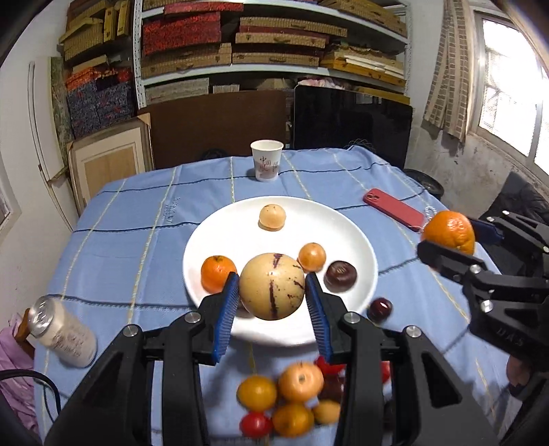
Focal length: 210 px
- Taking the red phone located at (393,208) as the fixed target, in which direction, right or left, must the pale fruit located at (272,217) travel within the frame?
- right
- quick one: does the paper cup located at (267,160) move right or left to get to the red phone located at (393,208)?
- right
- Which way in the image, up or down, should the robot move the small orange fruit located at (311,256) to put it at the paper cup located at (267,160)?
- up
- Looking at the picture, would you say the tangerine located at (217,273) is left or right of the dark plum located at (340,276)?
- left
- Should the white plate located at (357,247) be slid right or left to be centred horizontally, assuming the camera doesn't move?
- left
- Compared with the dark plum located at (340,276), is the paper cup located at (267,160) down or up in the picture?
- up
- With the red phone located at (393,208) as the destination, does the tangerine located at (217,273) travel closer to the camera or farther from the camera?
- farther
